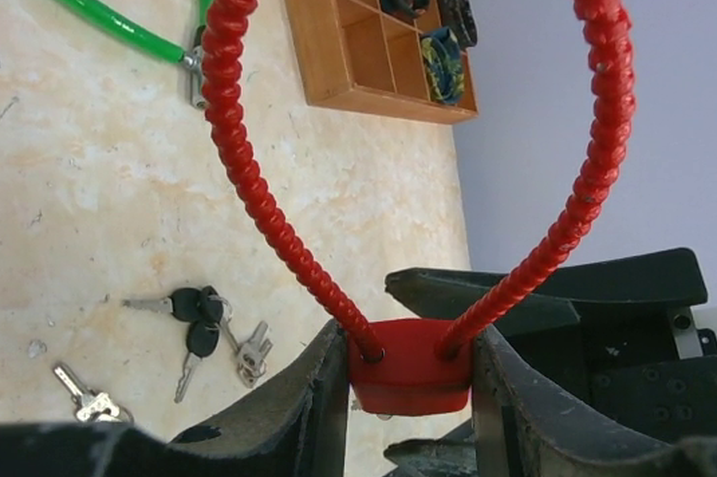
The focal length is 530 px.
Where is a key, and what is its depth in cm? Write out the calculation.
Location: (181, 303)
Edge pixels: (123, 305), (199, 305)
Span in pixels = 199 - 123 = 76 px
Real span ≈ 4.6 cm
Distance from the camera = focal length × real span / span in pixels = 530 × 4.6 / 76 = 32.1 cm
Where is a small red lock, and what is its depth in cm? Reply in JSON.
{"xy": [410, 383], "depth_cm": 13.0}
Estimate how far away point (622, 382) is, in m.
0.194
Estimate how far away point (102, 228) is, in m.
0.294
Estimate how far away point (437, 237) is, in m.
0.691
